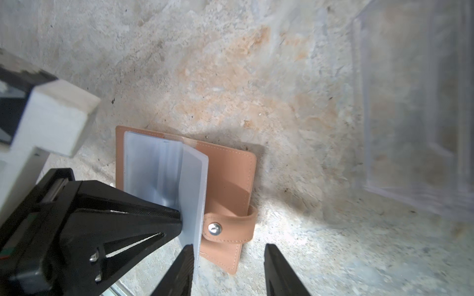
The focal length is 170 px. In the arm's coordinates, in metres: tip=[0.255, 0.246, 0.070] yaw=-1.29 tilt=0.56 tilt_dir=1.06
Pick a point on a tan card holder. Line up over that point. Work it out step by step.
Tan card holder: pixel (231, 174)
Where the gripper would land: (251, 221)
Offset right in the picture ≈ -0.019 m
Offset up in the picture ≈ 0.034 m
Picture right, in the arm's axes = (cos(yaw), sin(yaw)) = (cos(-1.29), sin(-1.29)) = (0.277, -0.961)
Picture up, in the arm's axes = (-sin(yaw), cos(yaw)) = (0.961, 0.277)
Move = offset right × picture right + offset up × picture up = -0.019 × (0.277, -0.961) + 0.034 × (0.961, 0.277) = (0.027, 0.028) m
Goal = tip + move = (0.255, 0.246) + (0.027, 0.028) = (0.282, 0.274) m
Distance to move = √(0.027² + 0.028²) = 0.039 m
Already lined up (within 0.02 m)? 0.039 ≥ 0.02, so no
